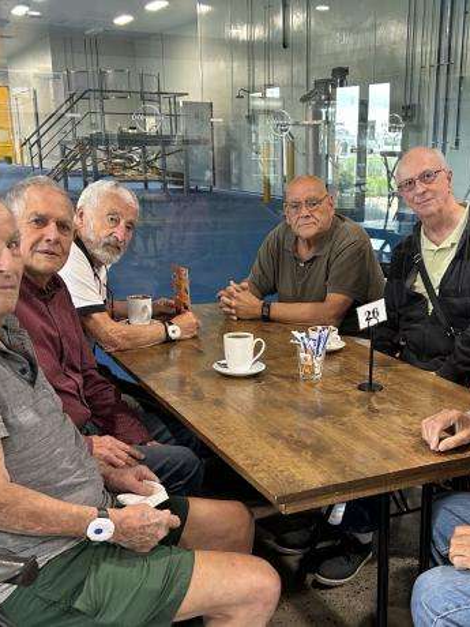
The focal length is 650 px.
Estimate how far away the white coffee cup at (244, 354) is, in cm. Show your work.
Edges: (223, 346), (266, 346)
Real size ≈ 12.8 cm
Apparent size = 266 − 223 = 43 px
Distance from the camera = focal length × real size / apparent size = 650 × 12.8 / 43 = 193.5 cm
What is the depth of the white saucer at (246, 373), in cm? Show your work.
Edges: (212, 368), (266, 369)
Real size ≈ 16.1 cm
Apparent size = √((266 − 212)² + (369 − 368)²) = 54 px
Distance from the camera = focal length × real size / apparent size = 650 × 16.1 / 54 = 193.8 cm
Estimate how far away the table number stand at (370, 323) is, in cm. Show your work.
Edges: (371, 301), (371, 392)
Real size ≈ 25.5 cm
Apparent size = 392 − 301 = 91 px
Distance from the camera = focal length × real size / apparent size = 650 × 25.5 / 91 = 182.1 cm
